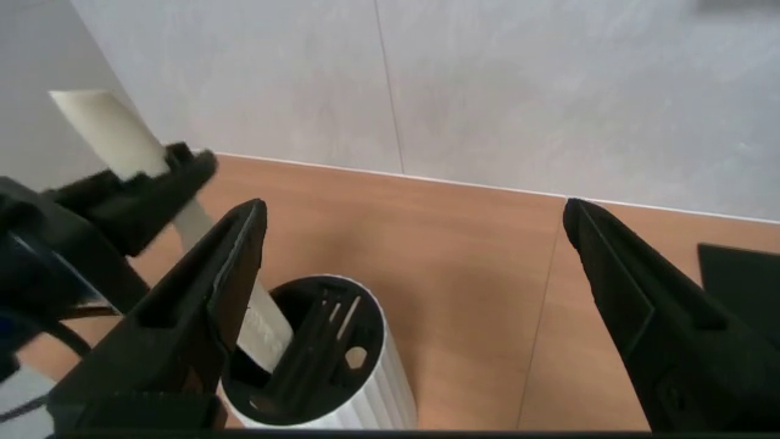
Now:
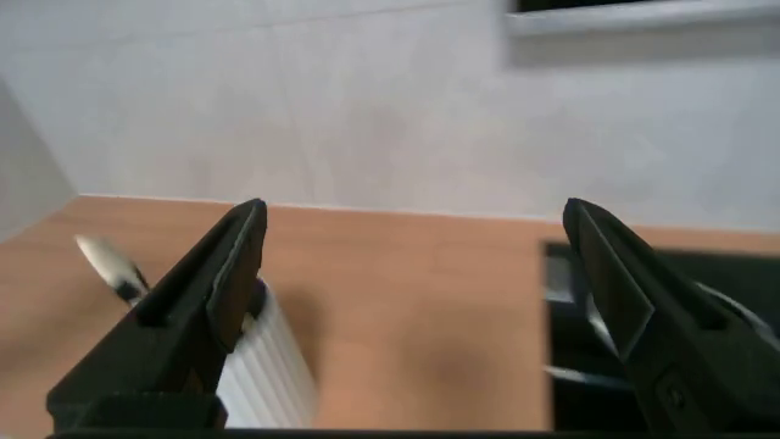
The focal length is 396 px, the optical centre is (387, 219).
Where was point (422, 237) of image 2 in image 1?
[537, 225]
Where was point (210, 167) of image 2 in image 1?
[289, 126]
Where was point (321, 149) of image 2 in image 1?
[418, 112]
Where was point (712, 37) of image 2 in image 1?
out of view
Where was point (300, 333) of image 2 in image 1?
[397, 337]
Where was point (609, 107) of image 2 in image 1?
out of view
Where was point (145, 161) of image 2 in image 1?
[221, 116]
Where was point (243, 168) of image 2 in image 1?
[325, 130]
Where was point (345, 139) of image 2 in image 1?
[449, 102]
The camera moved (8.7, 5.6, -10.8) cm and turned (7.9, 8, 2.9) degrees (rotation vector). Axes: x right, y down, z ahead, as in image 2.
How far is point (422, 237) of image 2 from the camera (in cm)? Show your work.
Same point in image 1: (537, 225)
Lens distortion: small
Without the rotation = (537, 225) rotated by (-7.9, -8, -2.9) degrees = (479, 273)
Shift in x = 479 - 422 = 57 px
Pixels from centre = 479 - 387 = 92 px
Depth = (focal length * move right - pixels from centre * move ahead) / shift = (396 * 8.7 - 92 * (-10.8)) / 57 = (3445.2 - (-993.6)) / 57 = 4438.8 / 57 = 77.9 cm
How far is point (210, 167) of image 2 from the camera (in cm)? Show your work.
Same point in image 1: (289, 126)
Lens distortion: small
Without the rotation = (289, 126) rotated by (-7.9, -8, -2.9) degrees = (227, 186)
Shift in y = 186 - 167 = 19 px
Pixels from centre = 186 - 219 = -33 px
Depth = (focal length * move down - pixels from centre * move ahead) / shift = (396 * 5.6 - (-33) * (-10.8)) / 19 = (2217.6 - 356.4) / 19 = 1861.2 / 19 = 98.0 cm
